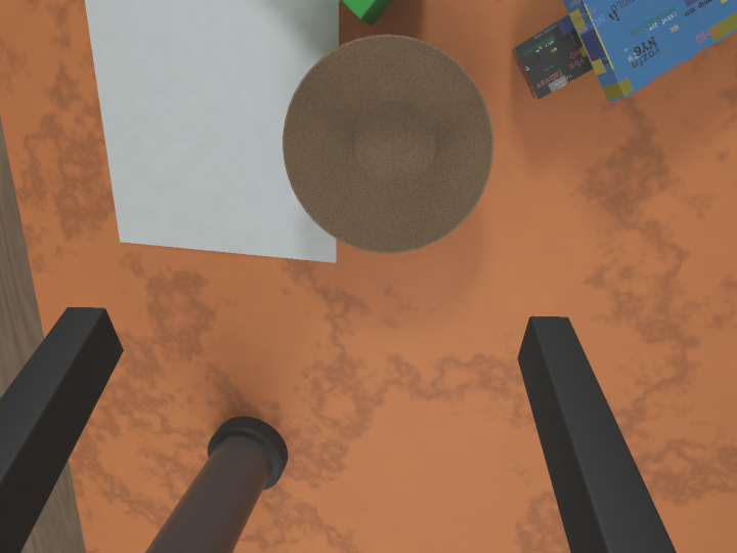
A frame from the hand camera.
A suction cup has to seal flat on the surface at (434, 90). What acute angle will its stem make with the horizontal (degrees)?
40
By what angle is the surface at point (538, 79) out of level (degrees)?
0
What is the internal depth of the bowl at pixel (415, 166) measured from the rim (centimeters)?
5.4
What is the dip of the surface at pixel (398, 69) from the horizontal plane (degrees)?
51
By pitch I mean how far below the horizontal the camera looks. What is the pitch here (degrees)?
67
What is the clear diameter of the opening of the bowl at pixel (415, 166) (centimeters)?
15.8
